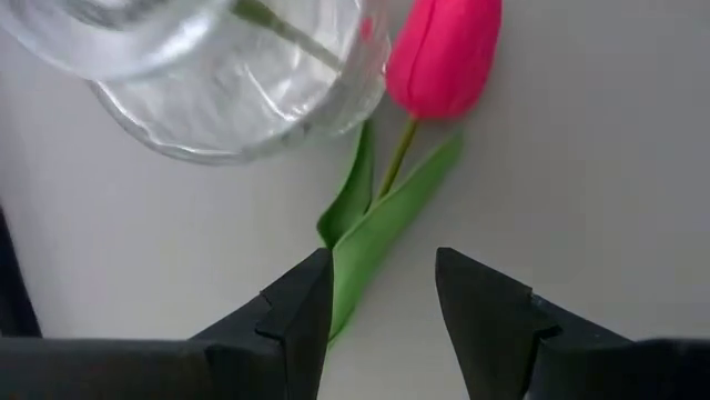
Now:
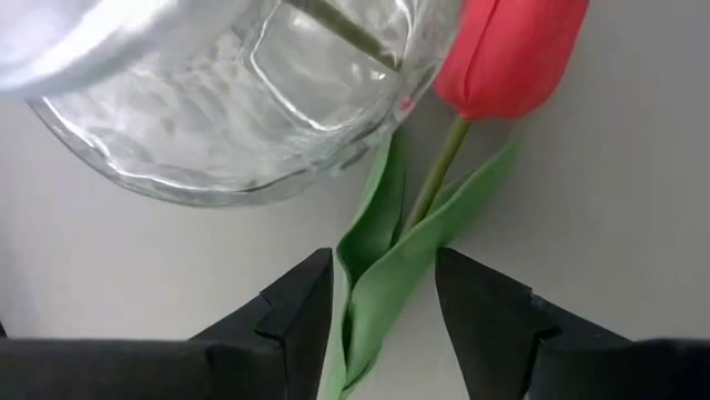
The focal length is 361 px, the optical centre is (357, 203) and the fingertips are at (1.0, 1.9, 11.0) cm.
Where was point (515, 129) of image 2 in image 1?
[455, 128]
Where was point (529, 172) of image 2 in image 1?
[471, 164]
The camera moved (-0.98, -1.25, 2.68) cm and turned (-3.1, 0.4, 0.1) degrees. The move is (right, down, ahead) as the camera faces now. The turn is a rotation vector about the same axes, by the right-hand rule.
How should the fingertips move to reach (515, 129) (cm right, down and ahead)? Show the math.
Match in image 1: (455, 128)
Lens distortion: small
Corrected for the turn = (455, 128) rotated by (3.1, -0.4, -0.1) degrees = (453, 107)
Disparity in x = 453 - 515 = -62 px
Pixels from centre = 453 - 357 = 96 px
Depth = (focal length * move right - pixels from centre * move ahead) / disparity = (361 * (-0.98) - 96 * 2.68) / (-62) = (-353.78 - 257.28) / (-62) = -611.06 / (-62) = 9.9 cm
Right of the camera = (x - centre x) * depth / focal length = (515 - 357) * 9.9 / 361 = 4.3 cm
Down from the camera = (y - centre y) * depth / focal length = (129 - 203) * 9.9 / 361 = -2.0 cm
From the fingertips = (right, down, depth) - fingertips = (4.3, -2.0, 9.9) - (1.0, 1.9, 11.0) = (3.3, -3.9, -1.1) cm
Between the fingers? no
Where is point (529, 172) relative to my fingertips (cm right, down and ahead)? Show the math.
Match in image 1: (471, 164)
Lens distortion: small
Corrected for the turn = (471, 164) rotated by (3.1, -0.4, -0.1) degrees = (469, 144)
Disparity in x = 469 - 529 = -60 px
Pixels from centre = 469 - 357 = 112 px
Depth = (focal length * move right - pixels from centre * move ahead) / disparity = (361 * (-0.98) - 112 * 2.68) / (-60) = (-353.78 - 300.16) / (-60) = -653.94 / (-60) = 10.9 cm
Right of the camera = (x - centre x) * depth / focal length = (529 - 357) * 10.9 / 361 = 5.2 cm
Down from the camera = (y - centre y) * depth / focal length = (172 - 203) * 10.9 / 361 = -0.9 cm
From the fingertips = (right, down, depth) - fingertips = (5.2, -0.9, 10.9) - (1.0, 1.9, 11.0) = (4.2, -2.8, -0.1) cm
Between the fingers? no
